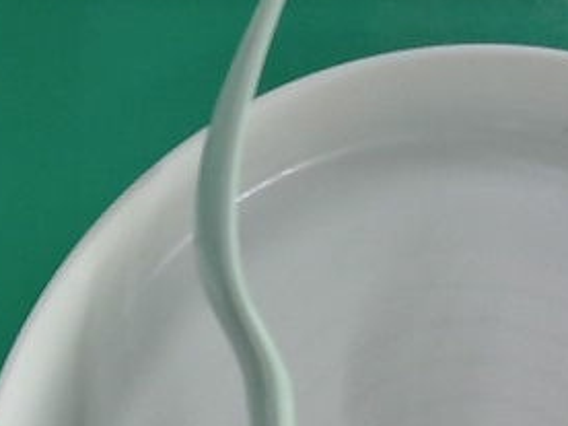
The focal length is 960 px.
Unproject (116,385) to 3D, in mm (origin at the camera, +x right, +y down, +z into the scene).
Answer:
(-30, 31, 167)

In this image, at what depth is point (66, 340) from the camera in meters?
0.162

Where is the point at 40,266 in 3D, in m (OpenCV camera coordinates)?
(-0.045, 0.010, 0.174)

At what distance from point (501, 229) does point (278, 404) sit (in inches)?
2.08

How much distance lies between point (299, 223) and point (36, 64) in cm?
5.8

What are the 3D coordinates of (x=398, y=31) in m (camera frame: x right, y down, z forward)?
(0.022, -0.036, 0.192)

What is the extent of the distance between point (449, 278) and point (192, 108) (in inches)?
2.28

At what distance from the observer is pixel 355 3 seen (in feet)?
0.627

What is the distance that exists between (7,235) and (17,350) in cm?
2.6

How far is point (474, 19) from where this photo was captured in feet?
0.639

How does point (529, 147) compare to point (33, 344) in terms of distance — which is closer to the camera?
point (33, 344)

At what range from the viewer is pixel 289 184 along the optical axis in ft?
0.573

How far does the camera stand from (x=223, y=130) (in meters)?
0.170

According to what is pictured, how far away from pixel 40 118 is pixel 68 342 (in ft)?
0.145

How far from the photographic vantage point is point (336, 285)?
175 mm

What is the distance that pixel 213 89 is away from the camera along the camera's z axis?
0.604 feet

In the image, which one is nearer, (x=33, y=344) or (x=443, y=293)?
(x=33, y=344)

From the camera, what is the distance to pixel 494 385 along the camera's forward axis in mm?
178

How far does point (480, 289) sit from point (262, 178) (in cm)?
4.5

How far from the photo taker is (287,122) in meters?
0.171
